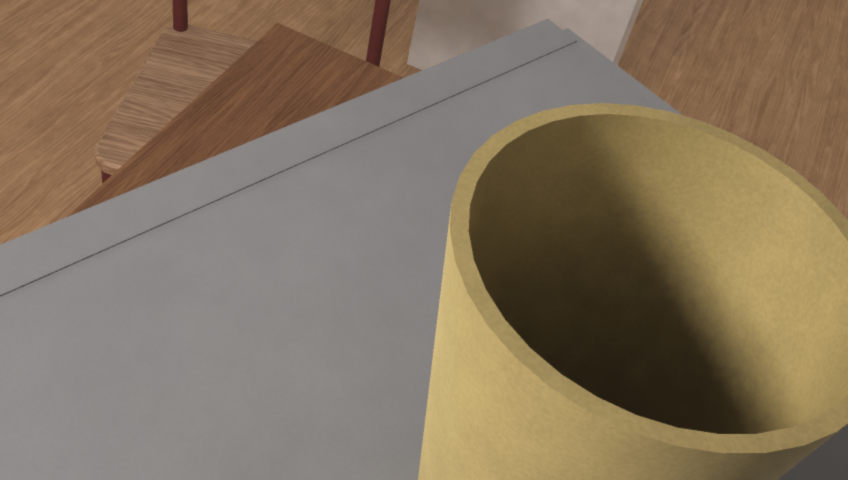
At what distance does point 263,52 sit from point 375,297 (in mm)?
1072

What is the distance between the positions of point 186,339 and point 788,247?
0.491 ft

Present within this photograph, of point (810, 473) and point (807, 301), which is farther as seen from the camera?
point (810, 473)

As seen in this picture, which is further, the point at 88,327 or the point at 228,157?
the point at 228,157

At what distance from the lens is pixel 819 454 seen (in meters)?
0.264

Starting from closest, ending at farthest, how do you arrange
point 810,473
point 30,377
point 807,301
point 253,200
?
1. point 807,301
2. point 30,377
3. point 810,473
4. point 253,200

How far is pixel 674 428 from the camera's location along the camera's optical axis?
0.135 m

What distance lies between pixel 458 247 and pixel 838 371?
66mm

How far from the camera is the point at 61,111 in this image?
2358mm

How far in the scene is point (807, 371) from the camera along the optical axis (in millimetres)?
171

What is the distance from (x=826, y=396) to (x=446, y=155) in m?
0.178

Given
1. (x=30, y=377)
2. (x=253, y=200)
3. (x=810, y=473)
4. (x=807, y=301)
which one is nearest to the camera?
(x=807, y=301)

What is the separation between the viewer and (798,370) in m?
0.174

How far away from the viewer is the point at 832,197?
103.87 inches

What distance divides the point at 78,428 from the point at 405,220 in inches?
4.37

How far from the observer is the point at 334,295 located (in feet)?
0.891

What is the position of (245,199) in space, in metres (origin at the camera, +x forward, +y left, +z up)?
(0.290, 0.053, 0.012)

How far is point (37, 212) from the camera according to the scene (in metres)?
2.138

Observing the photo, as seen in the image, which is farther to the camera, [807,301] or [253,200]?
[253,200]

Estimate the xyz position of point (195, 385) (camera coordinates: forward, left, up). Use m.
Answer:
(0.245, 0.057, -0.036)

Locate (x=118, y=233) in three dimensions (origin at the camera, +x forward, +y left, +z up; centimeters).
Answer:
(27.3, 8.5, 0.2)

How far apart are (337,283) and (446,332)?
117 millimetres

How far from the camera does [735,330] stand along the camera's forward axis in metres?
0.193
